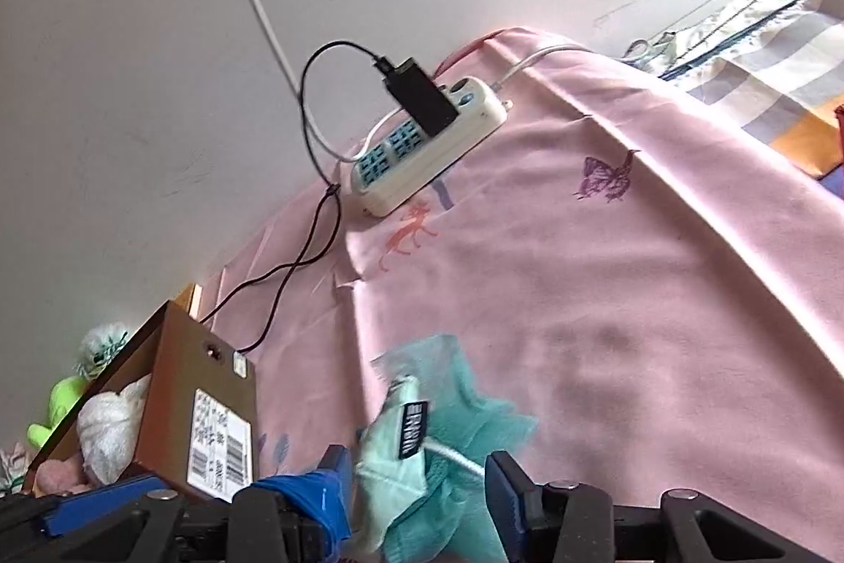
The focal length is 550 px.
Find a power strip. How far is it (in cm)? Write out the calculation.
Pixel: (408, 159)
Edges: (359, 197), (493, 92)
Span in pixels = √((493 − 359)² + (197 − 92)²) = 170 px
True span ≈ 16.1 cm
Distance from the camera = focal length × true span / span in pixels = 550 × 16.1 / 170 = 52.1 cm
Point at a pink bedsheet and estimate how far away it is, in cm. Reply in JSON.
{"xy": [692, 317], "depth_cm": 25.3}
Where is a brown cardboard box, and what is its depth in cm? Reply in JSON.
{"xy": [185, 360], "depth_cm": 42.3}
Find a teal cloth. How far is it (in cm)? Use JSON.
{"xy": [453, 518], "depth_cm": 23.9}
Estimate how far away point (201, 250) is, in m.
0.738
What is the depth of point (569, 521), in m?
0.080
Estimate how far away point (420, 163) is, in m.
0.494
